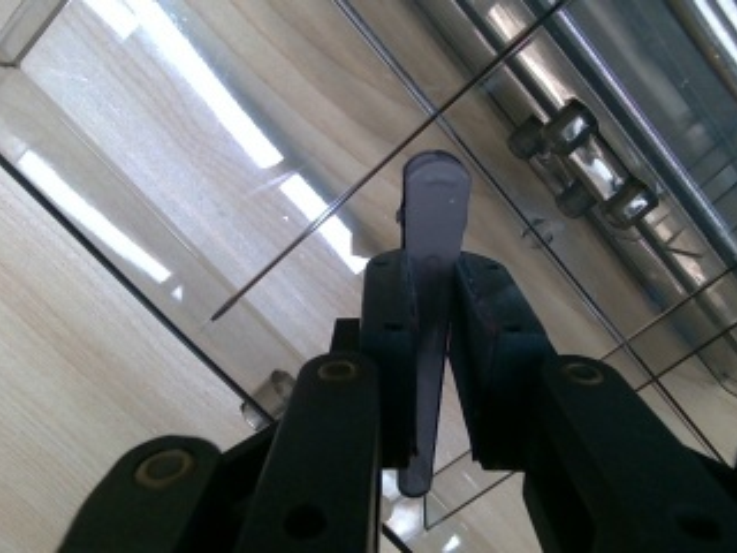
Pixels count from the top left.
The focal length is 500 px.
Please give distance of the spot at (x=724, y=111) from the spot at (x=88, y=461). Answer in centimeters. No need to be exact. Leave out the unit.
28
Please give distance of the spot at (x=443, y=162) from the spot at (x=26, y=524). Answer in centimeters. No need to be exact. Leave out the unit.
23
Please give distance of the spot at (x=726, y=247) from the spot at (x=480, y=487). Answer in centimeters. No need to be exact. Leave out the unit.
13
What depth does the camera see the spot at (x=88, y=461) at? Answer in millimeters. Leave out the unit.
206
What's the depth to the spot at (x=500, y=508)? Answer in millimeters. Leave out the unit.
207
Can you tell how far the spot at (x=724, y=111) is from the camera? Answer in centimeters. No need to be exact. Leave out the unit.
17
